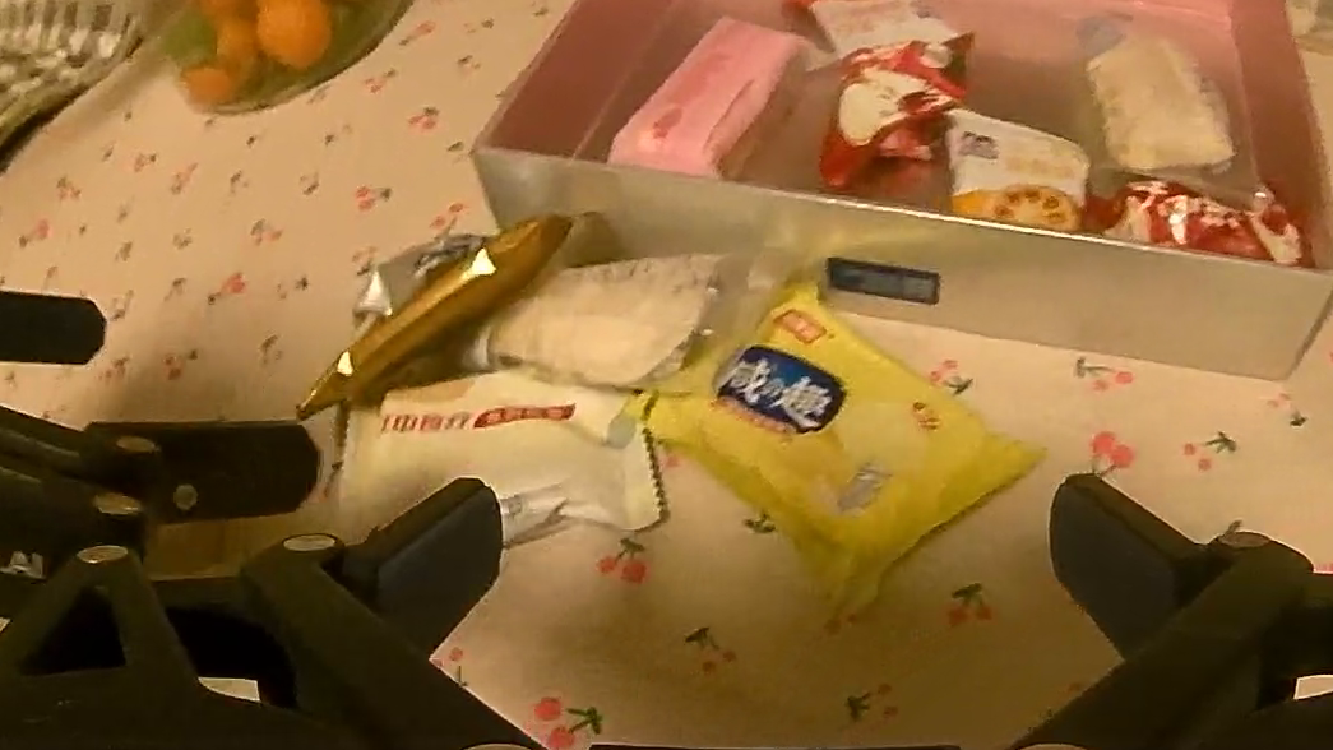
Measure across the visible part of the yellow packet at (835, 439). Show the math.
Physical size: about 5.1 cm
Edge pixels: (766, 514), (904, 366)
Size in the image = sqrt((904 - 766)^2 + (514 - 366)^2) = 202 px
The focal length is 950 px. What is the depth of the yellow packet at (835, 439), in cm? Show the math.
Distance from the camera = focal length * physical size / size in the image = 950 * 5.1 / 202 = 24.0 cm
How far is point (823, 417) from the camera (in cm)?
22.9
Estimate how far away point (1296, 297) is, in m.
0.226
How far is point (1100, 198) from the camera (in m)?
0.282
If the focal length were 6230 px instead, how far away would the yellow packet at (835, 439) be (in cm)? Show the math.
Distance from the camera = focal length * physical size / size in the image = 6230 * 5.1 / 202 = 157.3 cm
